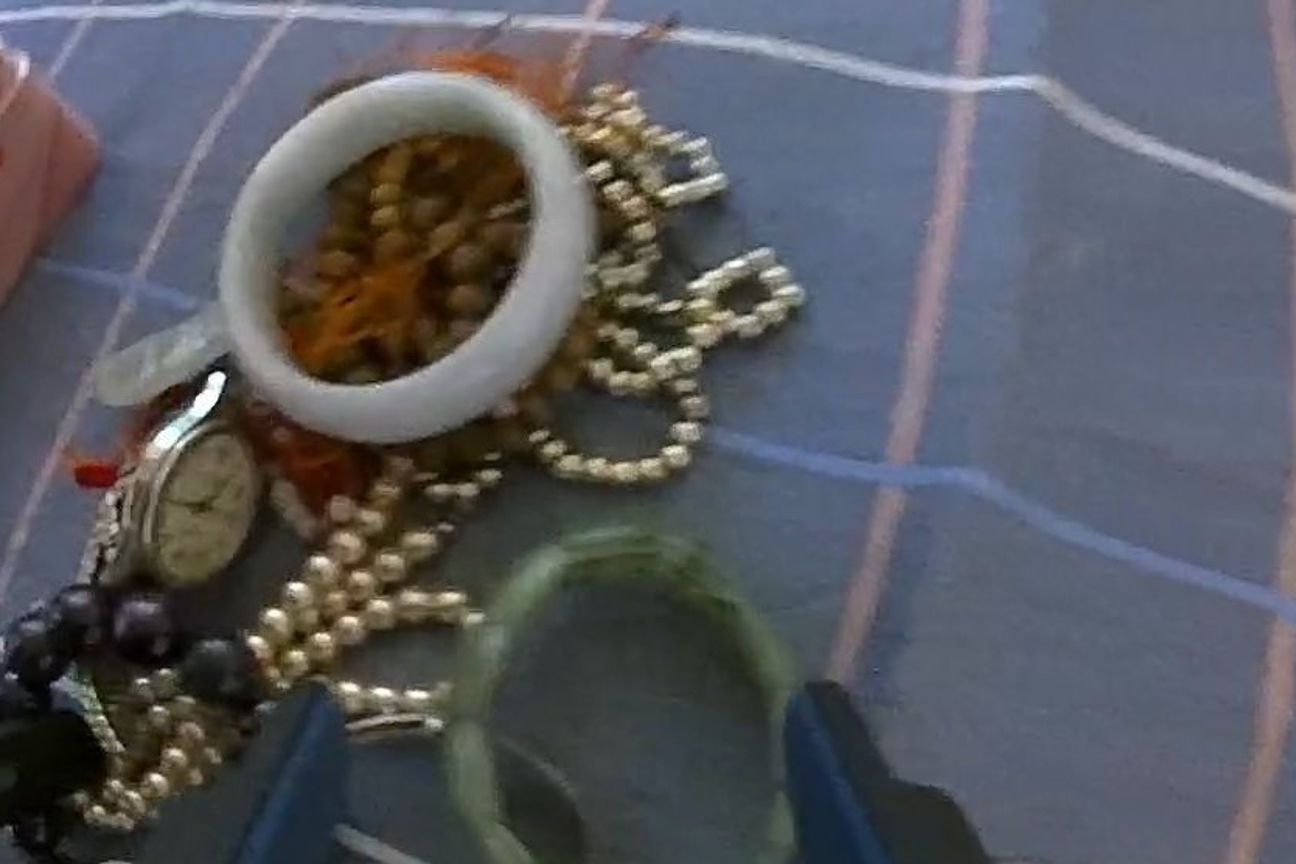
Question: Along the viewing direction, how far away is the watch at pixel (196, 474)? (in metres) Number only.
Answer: 0.176

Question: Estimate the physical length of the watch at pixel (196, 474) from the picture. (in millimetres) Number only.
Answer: 43

